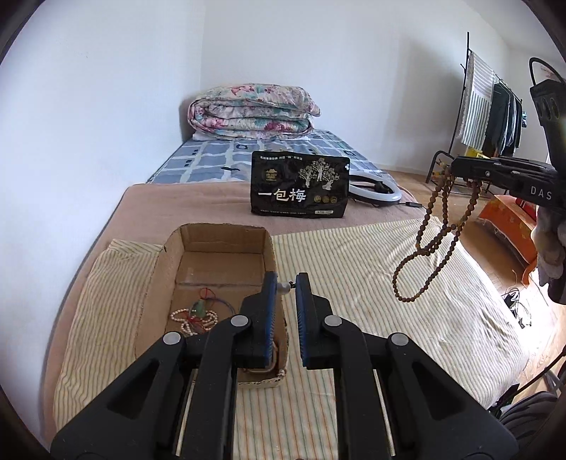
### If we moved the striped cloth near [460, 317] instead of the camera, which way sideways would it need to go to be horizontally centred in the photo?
left

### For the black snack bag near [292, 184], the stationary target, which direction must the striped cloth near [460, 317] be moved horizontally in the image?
left

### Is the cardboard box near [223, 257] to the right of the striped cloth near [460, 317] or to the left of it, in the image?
left

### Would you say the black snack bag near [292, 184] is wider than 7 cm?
yes

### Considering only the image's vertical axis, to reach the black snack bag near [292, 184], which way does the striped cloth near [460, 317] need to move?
up

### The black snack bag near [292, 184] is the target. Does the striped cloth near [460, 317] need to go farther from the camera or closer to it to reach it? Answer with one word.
farther

